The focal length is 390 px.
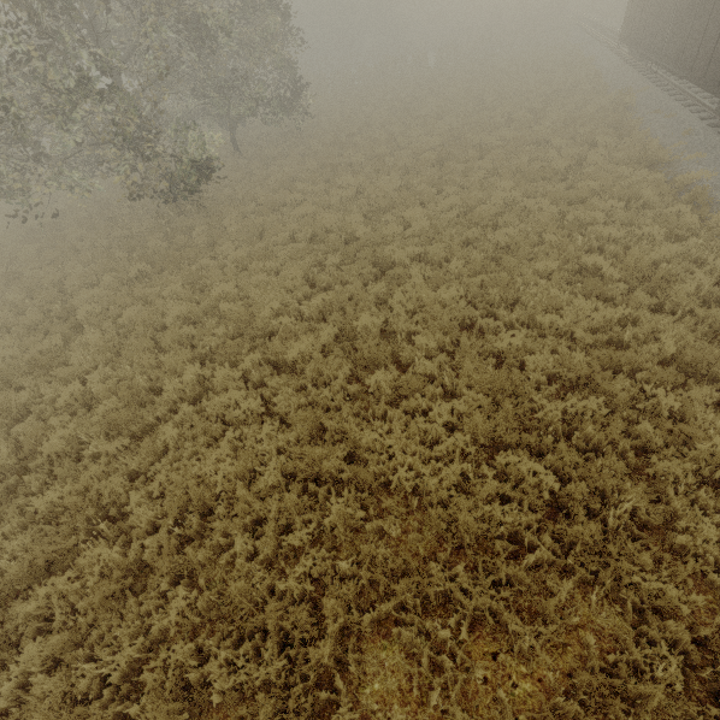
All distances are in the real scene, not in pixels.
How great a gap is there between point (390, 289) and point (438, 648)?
7.18 meters

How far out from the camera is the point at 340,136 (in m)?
22.4

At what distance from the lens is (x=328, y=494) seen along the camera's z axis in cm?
604

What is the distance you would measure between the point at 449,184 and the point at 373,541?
12775mm

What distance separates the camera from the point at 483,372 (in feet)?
23.5

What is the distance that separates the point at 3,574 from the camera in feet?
18.9

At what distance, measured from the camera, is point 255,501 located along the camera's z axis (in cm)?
572

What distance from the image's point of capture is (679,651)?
13.7 feet

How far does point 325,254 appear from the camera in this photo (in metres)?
11.4

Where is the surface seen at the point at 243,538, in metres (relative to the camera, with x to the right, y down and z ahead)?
(-1.64, 2.51, 5.46)

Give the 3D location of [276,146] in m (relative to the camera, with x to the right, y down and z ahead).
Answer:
(-4.88, -12.41, 21.99)

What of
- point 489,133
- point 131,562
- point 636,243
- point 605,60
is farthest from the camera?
point 605,60

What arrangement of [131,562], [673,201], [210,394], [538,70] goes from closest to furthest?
[131,562]
[210,394]
[673,201]
[538,70]

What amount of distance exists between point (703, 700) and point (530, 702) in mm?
1644

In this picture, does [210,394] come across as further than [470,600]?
Yes

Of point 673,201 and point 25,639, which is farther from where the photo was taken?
point 673,201

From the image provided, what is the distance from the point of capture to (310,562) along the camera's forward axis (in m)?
4.99

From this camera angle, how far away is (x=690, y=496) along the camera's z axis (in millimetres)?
5130

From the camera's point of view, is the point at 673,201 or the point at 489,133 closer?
the point at 673,201

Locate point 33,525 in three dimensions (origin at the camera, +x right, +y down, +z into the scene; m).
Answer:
(-5.21, 2.63, 6.11)

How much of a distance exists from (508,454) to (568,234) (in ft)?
24.5

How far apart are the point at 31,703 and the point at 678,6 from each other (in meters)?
26.3
